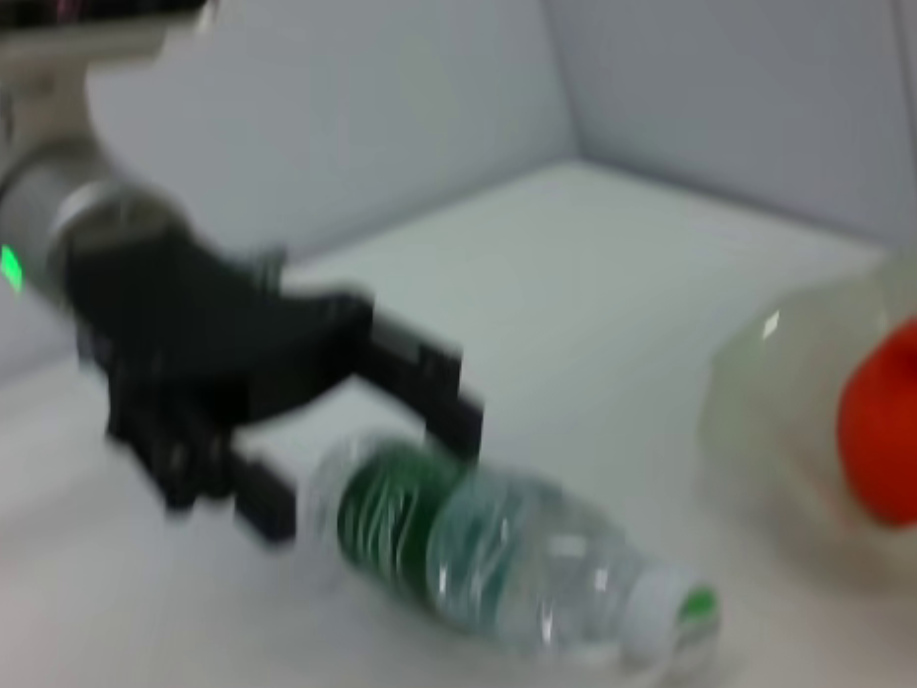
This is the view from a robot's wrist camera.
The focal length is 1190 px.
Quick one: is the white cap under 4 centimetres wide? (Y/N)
Y
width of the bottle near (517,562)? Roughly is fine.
Roughly 6 centimetres
